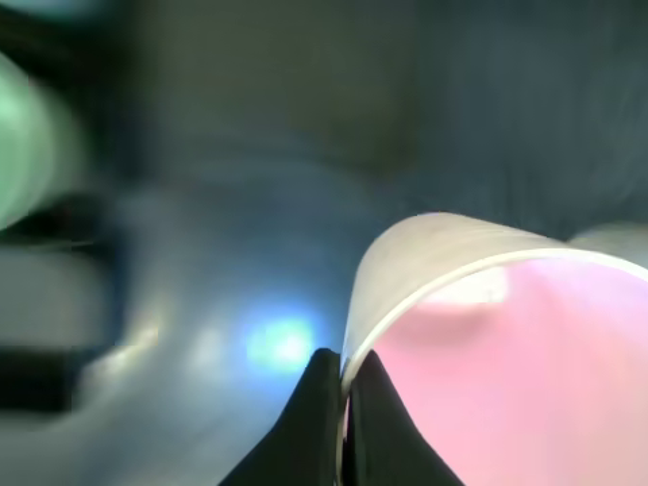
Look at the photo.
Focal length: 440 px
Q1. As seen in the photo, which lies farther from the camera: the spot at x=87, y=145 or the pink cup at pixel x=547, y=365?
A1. the spot at x=87, y=145

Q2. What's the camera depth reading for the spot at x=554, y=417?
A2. around 11.6 centimeters

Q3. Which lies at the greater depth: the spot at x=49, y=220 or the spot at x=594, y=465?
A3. the spot at x=49, y=220

